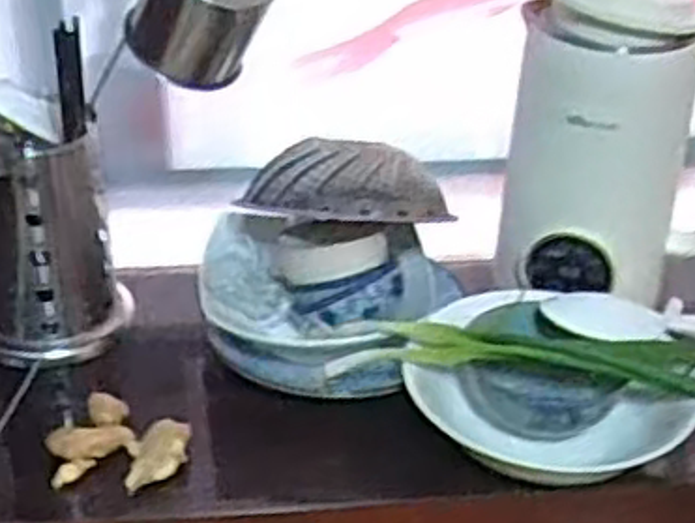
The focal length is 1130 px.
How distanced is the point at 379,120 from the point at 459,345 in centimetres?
20.9

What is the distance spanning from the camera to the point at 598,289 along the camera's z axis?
78.9 centimetres

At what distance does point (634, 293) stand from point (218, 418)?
31.1 centimetres

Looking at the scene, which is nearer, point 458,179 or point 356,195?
point 356,195

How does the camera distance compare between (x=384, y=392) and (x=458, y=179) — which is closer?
(x=384, y=392)

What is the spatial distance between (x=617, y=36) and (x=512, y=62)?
0.094 m

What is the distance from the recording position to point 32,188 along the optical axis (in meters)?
0.760

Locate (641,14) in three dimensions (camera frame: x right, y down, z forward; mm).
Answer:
(190, -159, 730)

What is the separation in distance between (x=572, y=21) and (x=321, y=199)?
20.2cm

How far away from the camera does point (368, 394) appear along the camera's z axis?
77.5cm

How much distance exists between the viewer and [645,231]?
785mm

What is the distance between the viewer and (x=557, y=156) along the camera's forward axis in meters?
0.777

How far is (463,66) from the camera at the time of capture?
0.822 metres

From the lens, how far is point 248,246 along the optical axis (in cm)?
81.2

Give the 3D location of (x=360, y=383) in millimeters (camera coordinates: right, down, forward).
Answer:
(9, 84, 776)

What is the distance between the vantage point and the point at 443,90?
83.4 centimetres

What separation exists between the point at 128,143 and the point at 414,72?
0.791ft

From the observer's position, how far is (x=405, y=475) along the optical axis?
786 mm

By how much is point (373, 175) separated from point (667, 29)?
211mm

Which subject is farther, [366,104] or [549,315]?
[366,104]

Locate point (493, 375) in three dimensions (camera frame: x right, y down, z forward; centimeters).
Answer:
(9.4, 7.3, 72.3)
